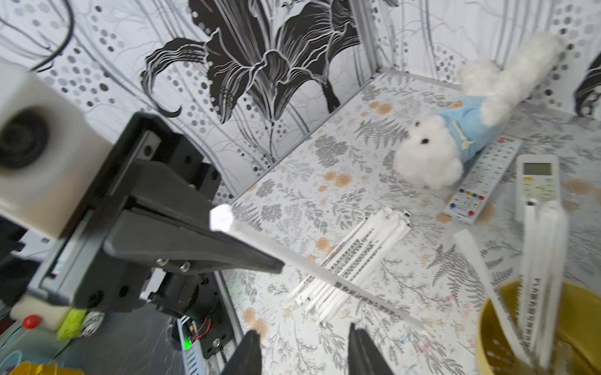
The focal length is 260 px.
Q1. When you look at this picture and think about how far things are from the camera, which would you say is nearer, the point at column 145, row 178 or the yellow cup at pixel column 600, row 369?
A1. point at column 145, row 178

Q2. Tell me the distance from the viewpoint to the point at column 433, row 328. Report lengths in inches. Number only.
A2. 14.8

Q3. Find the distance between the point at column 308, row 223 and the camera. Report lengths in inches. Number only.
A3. 23.4

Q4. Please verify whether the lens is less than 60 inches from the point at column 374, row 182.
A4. yes

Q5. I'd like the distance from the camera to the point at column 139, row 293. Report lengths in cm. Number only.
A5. 15.7

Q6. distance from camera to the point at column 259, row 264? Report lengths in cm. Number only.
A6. 13.3

